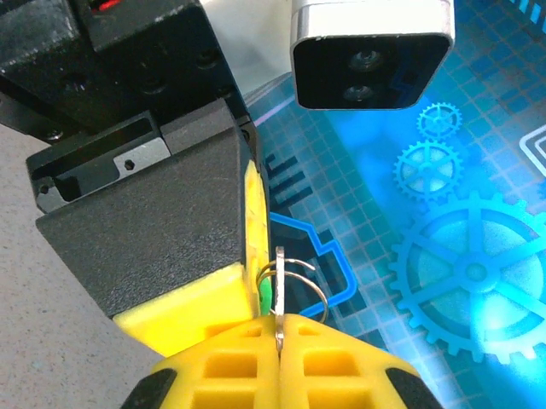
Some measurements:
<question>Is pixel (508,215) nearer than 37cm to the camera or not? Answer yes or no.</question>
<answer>No.</answer>
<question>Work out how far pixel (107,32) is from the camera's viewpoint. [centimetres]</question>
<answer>6.8</answer>
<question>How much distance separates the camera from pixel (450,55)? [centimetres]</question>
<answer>68.1</answer>
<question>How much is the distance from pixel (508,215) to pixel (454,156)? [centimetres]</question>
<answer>14.1</answer>
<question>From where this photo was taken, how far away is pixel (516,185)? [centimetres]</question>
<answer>58.3</answer>
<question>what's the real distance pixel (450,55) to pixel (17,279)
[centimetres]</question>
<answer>83.9</answer>
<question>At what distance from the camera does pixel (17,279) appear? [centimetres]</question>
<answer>41.2</answer>
